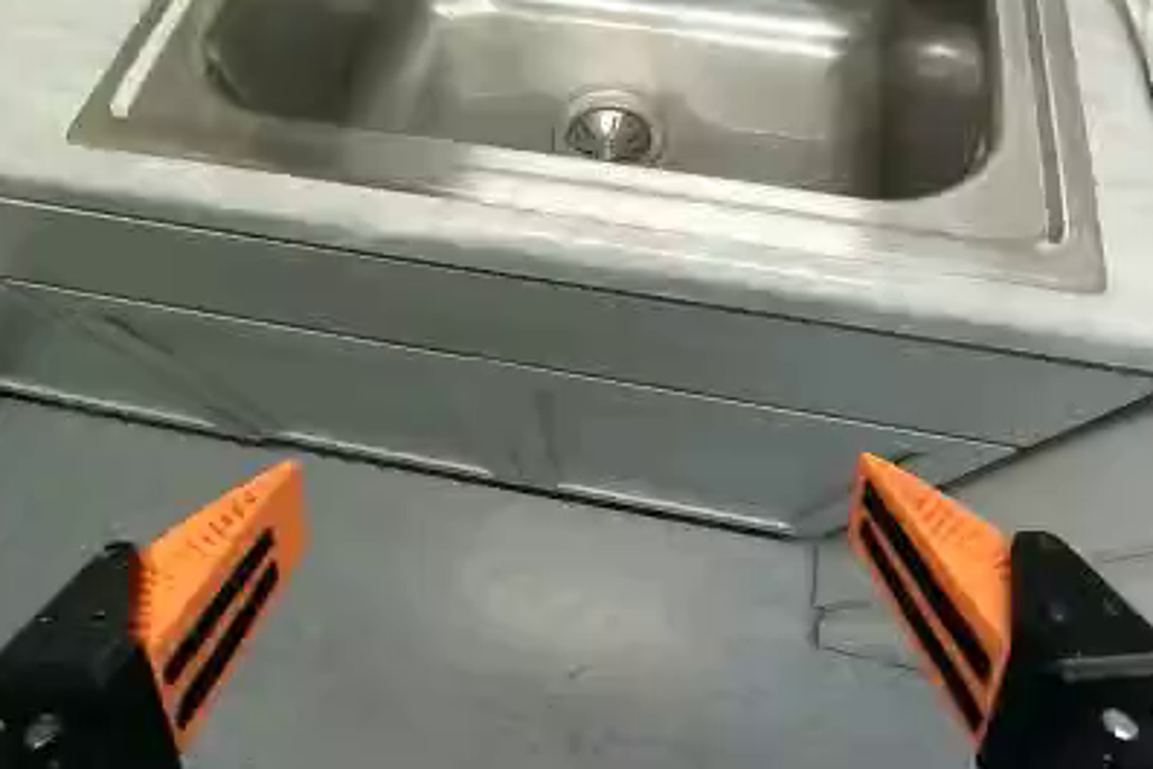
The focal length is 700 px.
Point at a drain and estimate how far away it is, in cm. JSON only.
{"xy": [608, 129], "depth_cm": 71.2}
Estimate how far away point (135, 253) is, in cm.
50.7
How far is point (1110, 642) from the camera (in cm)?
10.6
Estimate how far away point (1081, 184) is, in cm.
40.5
